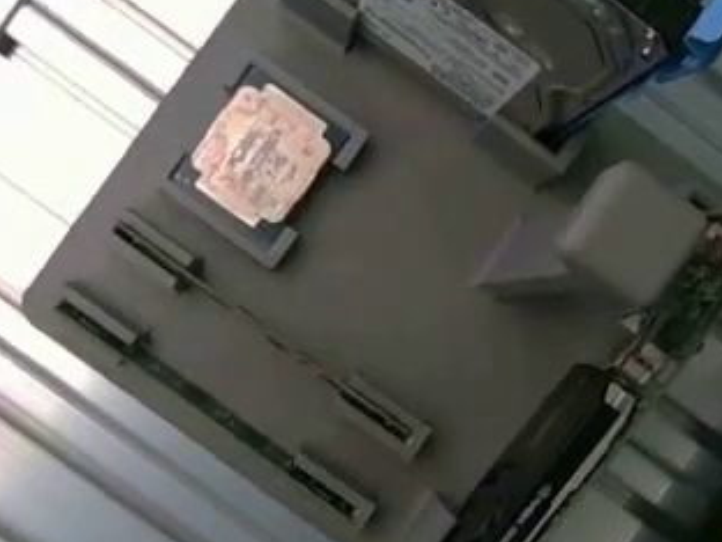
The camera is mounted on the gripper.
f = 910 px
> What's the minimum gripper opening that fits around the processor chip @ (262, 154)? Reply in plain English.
The breadth of the processor chip @ (262, 154) is about 0.044 m.
